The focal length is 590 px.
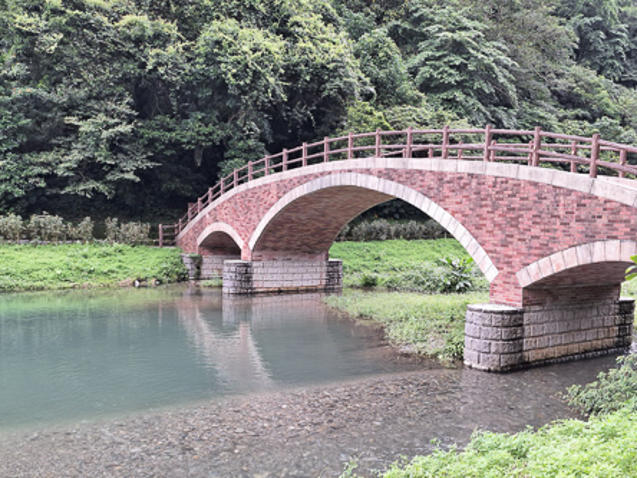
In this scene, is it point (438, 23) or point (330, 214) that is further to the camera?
point (438, 23)

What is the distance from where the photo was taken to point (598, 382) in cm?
889

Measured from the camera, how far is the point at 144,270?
23.7m

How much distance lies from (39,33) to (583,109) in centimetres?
2859

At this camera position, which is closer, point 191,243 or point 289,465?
point 289,465

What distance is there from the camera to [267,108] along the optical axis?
28037 mm

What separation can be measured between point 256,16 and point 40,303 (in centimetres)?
1511

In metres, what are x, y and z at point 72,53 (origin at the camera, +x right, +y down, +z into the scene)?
(-10.20, -7.68, 25.58)

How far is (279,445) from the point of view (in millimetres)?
6894

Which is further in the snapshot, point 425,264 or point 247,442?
point 425,264

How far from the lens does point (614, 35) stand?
40517 mm

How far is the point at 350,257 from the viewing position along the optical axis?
86.3 feet

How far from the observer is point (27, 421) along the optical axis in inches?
317

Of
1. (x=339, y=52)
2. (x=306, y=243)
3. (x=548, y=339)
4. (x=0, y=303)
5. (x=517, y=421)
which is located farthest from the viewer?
(x=339, y=52)

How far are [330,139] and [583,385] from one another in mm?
10562

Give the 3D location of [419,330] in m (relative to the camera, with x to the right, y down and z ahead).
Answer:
(2.30, 2.09, 13.21)

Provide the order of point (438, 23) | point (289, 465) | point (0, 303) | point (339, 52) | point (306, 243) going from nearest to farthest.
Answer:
point (289, 465) < point (0, 303) < point (306, 243) < point (339, 52) < point (438, 23)

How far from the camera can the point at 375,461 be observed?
6.33 m

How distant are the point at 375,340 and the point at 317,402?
468 cm

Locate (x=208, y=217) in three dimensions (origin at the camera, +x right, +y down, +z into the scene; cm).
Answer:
(-442, -86, 2430)

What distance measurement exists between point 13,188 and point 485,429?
23.4 metres

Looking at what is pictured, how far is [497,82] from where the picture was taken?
30.5 meters

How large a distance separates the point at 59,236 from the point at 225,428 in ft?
65.0
